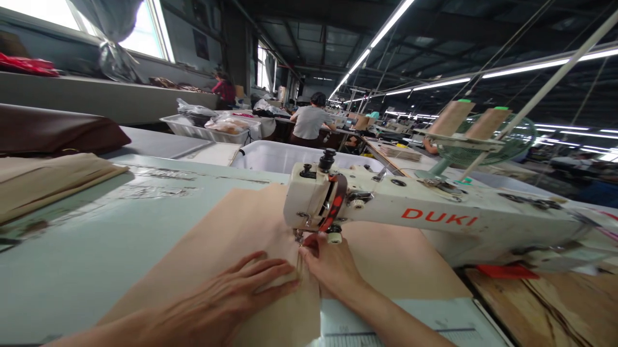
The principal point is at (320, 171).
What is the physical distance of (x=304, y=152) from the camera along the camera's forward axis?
118.4 cm

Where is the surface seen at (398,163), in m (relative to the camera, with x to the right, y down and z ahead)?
(0.677, -0.097, 1.292)

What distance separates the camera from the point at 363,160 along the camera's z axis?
1164 millimetres

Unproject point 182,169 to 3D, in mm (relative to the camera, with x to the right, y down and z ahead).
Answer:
(-426, -11, 460)

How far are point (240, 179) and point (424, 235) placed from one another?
52.1 cm

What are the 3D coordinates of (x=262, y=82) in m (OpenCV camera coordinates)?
(-2.520, -5.256, 6.517)

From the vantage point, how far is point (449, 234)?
0.27m

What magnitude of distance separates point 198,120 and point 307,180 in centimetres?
164.9

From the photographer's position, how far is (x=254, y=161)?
102.9 cm

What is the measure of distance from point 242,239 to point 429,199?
32.5 centimetres

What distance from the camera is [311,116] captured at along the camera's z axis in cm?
156.6

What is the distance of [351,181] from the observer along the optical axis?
18.3cm

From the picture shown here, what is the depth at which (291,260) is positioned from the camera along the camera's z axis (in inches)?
10.36

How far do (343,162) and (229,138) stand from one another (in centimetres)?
101.7

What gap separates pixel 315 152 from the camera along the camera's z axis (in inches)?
46.83

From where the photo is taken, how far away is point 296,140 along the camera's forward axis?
6.010 feet
